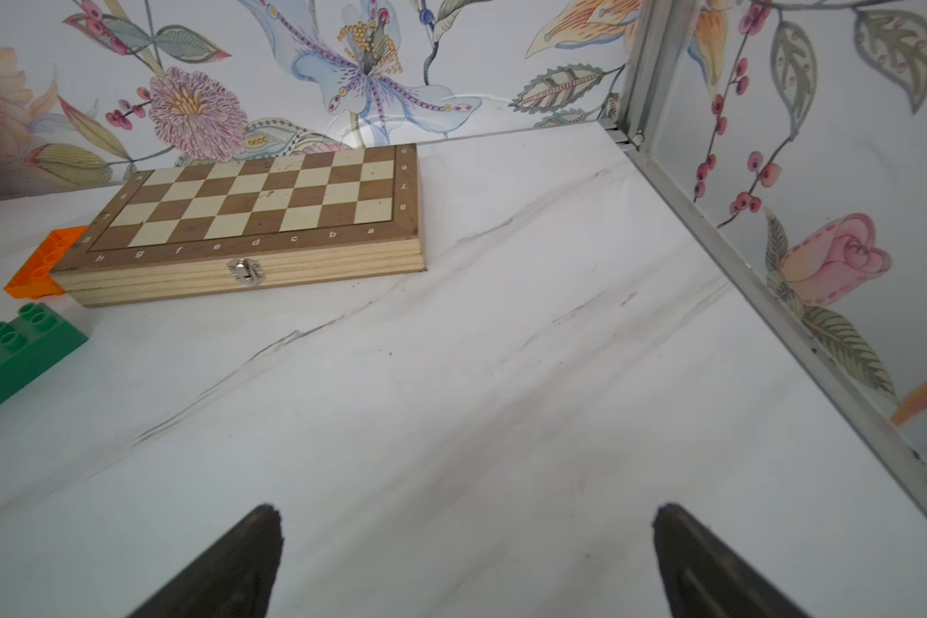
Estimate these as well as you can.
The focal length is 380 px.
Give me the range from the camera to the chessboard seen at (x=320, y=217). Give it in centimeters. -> around 26.9 cm
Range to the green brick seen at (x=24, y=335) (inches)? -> around 9.0 in
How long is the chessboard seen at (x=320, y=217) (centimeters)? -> around 23.9 cm
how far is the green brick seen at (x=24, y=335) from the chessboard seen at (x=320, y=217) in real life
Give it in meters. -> around 0.184 m
